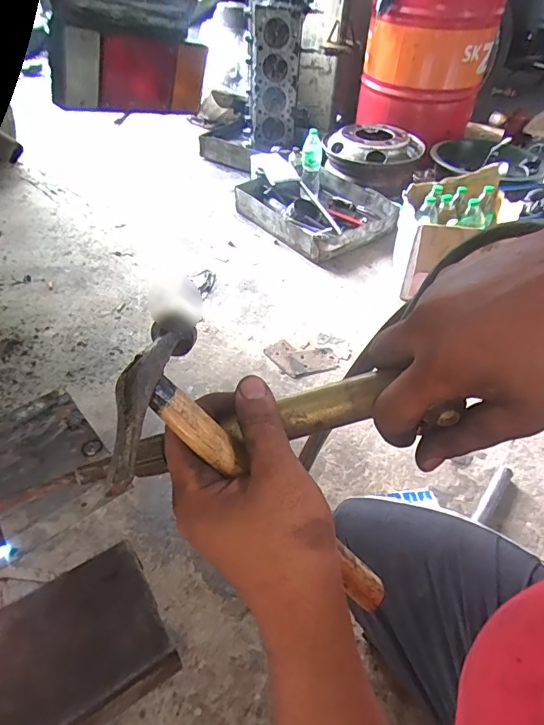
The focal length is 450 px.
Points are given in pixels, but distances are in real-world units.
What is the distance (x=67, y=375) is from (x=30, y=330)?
0.755ft

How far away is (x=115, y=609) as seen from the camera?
1.105 ft

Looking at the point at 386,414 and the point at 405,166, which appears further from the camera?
the point at 405,166

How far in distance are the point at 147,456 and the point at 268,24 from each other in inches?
69.66

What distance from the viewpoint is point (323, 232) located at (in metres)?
1.503

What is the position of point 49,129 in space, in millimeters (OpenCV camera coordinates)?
(-973, -1021, 1976)

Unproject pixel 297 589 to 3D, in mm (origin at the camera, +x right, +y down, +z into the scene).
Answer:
(13, 114, 227)

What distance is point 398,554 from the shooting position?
1.920 feet

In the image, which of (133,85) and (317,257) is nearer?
(133,85)

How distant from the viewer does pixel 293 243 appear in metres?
1.483

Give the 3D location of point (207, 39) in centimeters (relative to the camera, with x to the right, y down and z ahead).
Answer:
(-31.2, -156.4, 218.9)

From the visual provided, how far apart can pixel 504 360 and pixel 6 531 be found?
0.389 m

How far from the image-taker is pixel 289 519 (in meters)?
0.233

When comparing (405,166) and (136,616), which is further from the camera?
(405,166)

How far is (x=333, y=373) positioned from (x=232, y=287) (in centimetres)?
44.9

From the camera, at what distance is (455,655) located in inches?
19.39

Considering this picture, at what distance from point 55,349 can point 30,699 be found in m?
1.044

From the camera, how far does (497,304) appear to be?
218mm

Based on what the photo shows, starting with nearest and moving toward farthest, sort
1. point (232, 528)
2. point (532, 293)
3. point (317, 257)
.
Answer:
point (532, 293) < point (232, 528) < point (317, 257)

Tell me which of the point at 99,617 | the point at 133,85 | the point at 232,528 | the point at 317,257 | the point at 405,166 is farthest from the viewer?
the point at 405,166

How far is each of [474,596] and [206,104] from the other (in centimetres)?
225.2

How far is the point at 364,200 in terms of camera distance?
1.601 metres

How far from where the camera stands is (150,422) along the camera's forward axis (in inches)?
41.62
